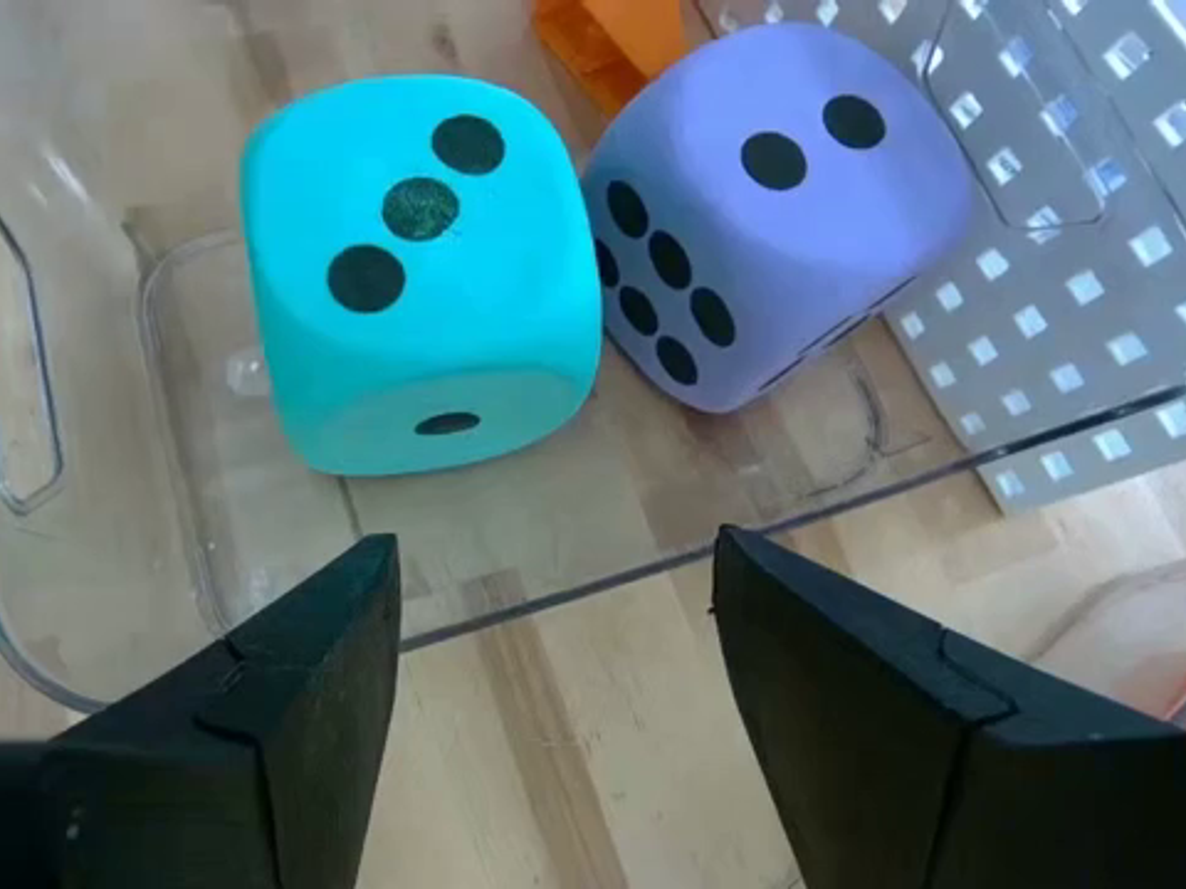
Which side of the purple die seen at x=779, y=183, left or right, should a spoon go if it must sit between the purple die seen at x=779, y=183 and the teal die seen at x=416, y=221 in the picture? Left.
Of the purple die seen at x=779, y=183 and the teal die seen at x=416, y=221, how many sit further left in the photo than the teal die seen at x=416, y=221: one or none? None.
